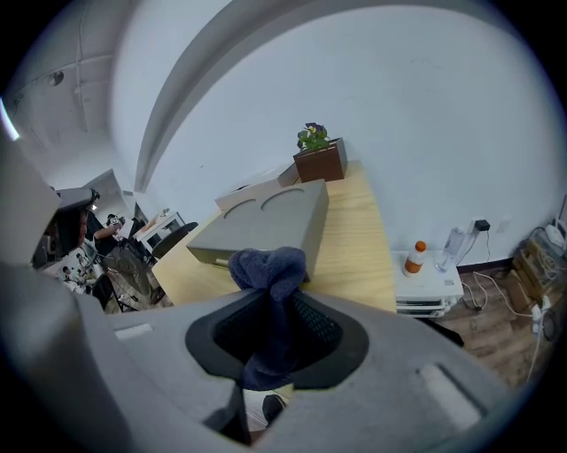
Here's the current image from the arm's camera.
the single dark blue cloth seen at (268,269) z-depth:
10 cm
the grey box seen at (265,223) z-depth:
18 cm
less depth (the spot at pixel (292,299) vs the spot at pixel (319,142)):
the spot at pixel (292,299)
